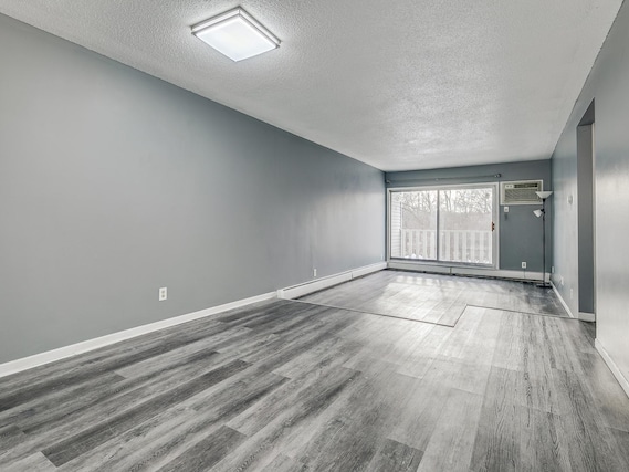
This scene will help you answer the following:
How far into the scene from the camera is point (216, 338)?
2929 millimetres

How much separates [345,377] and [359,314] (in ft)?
5.35

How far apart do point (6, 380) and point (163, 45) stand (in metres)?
2.62

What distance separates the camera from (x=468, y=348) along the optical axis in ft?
9.11

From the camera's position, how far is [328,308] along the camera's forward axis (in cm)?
407

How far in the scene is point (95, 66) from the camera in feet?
8.64

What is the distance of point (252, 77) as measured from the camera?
3045mm

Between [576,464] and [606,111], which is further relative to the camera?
[606,111]

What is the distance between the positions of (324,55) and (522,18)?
1.39 meters

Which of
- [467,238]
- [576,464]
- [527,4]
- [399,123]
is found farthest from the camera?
[467,238]

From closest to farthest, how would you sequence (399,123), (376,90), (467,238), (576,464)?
1. (576,464)
2. (376,90)
3. (399,123)
4. (467,238)

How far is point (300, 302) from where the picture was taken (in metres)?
4.37

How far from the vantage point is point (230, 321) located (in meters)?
3.44

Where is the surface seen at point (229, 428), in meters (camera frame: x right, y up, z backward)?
(-0.44, -0.99, -1.66)

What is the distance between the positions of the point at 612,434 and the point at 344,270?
477 centimetres

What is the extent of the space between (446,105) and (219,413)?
3.72 metres

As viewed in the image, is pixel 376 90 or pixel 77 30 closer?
pixel 77 30

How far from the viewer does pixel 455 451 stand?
1506 mm

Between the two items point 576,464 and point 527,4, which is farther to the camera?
point 527,4

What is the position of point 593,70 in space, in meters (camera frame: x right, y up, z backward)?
(2.39, 1.42, -2.81)

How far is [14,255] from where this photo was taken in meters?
2.21

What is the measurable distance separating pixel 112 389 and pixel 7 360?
838 millimetres

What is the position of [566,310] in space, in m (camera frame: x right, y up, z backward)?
(3.11, -0.92, -4.05)
